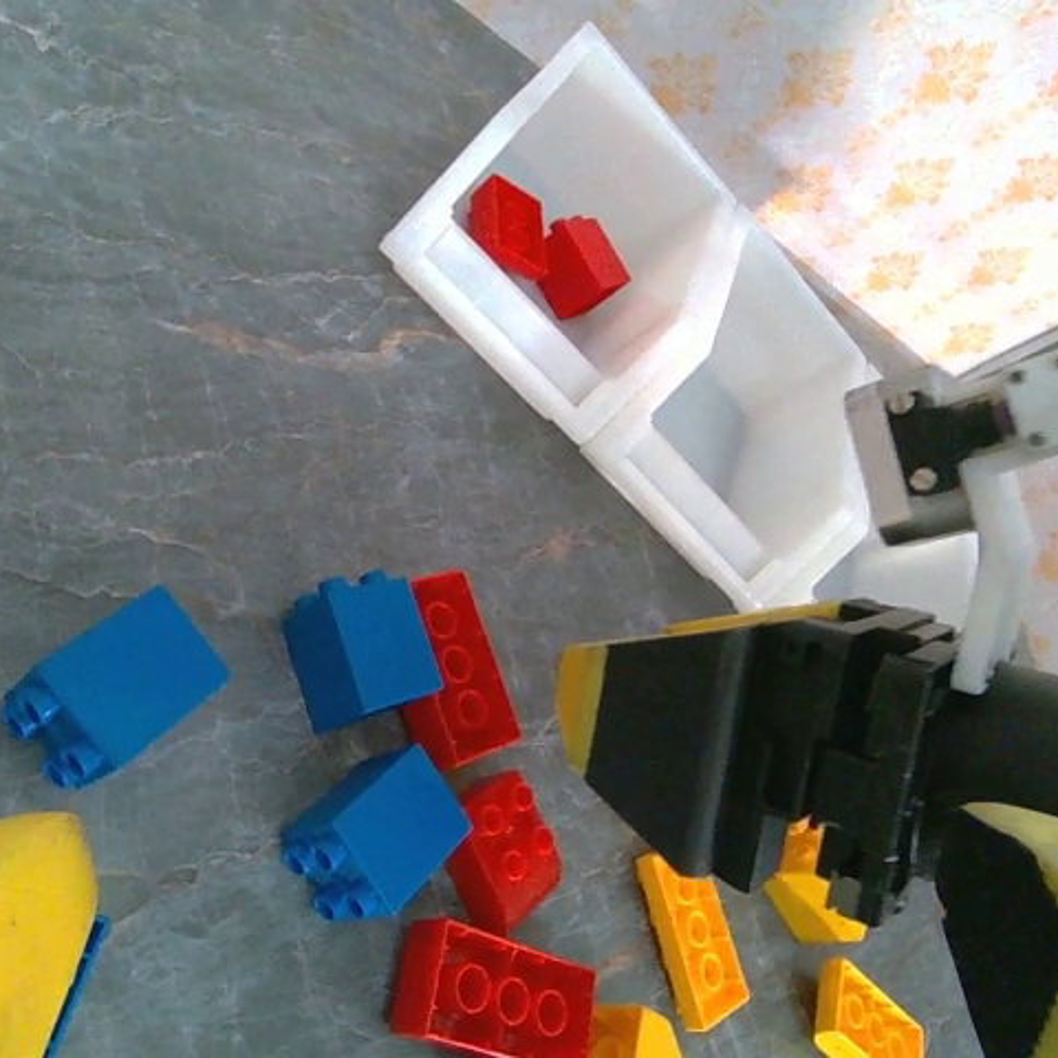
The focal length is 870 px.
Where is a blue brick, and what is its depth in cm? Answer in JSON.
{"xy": [109, 693], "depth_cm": 21.0}
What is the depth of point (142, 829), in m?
0.23
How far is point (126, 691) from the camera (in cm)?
21.3
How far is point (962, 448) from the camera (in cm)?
19.1
